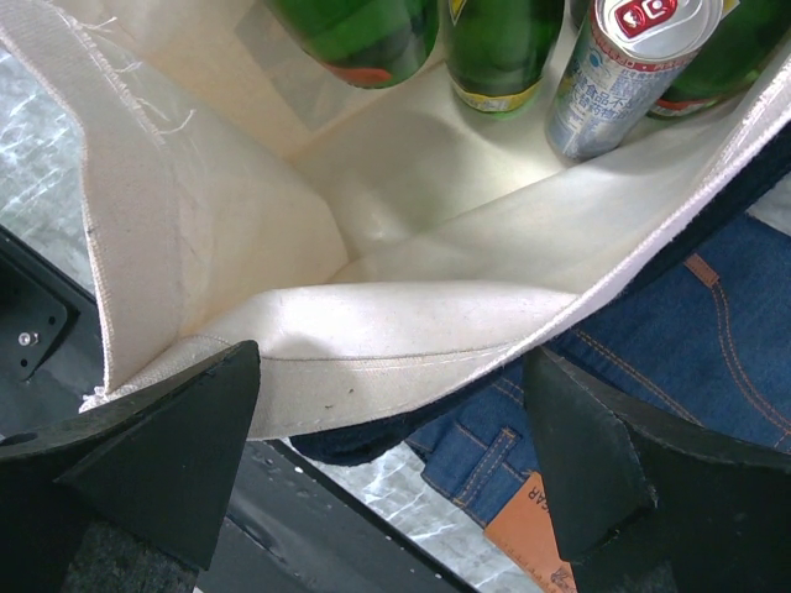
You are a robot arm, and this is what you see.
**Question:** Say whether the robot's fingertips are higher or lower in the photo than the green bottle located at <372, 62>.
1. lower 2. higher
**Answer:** 1

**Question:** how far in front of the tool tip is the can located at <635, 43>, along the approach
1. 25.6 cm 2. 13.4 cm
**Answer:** 2

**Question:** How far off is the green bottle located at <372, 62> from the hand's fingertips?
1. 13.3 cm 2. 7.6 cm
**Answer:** 1

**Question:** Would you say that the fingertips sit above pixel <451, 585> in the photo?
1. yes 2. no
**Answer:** 1

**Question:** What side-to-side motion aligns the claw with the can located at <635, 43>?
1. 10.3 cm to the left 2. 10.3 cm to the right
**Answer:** 2

